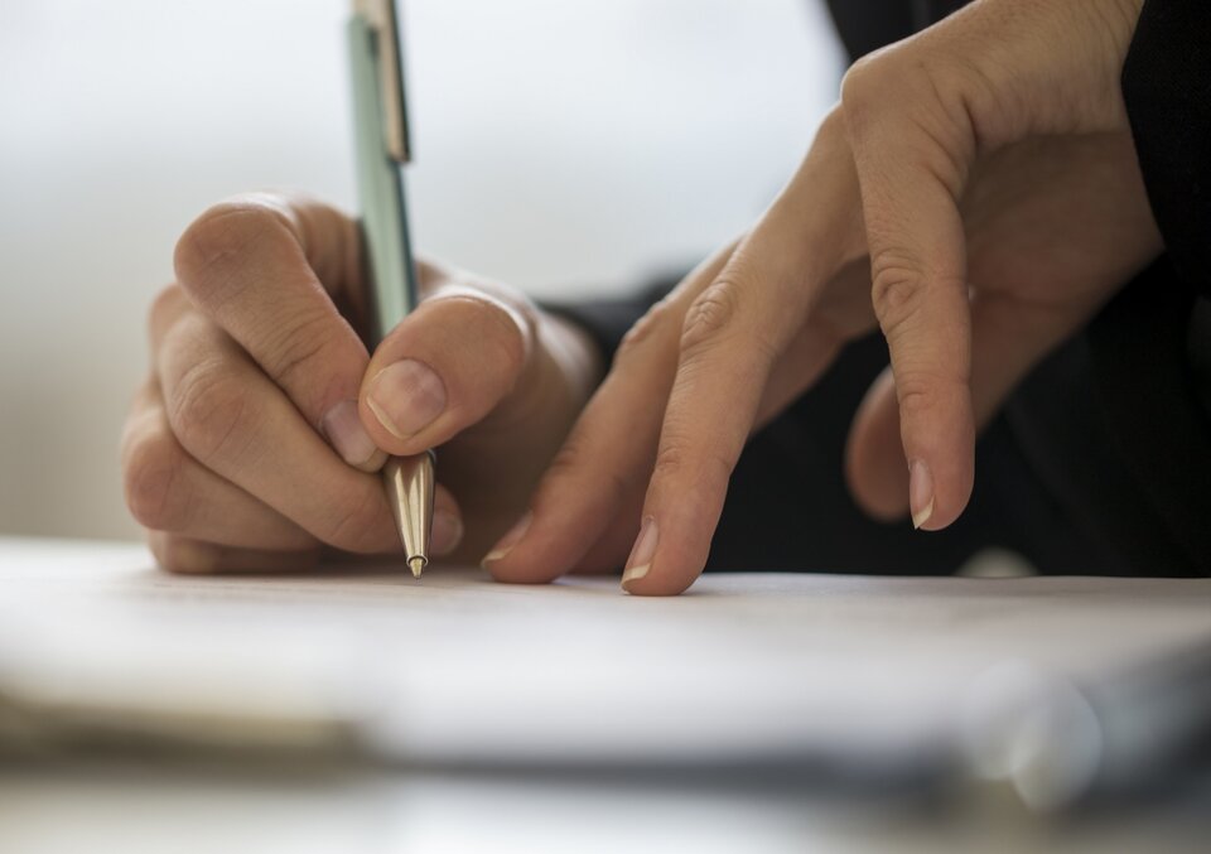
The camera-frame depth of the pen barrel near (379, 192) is 29.6 cm.
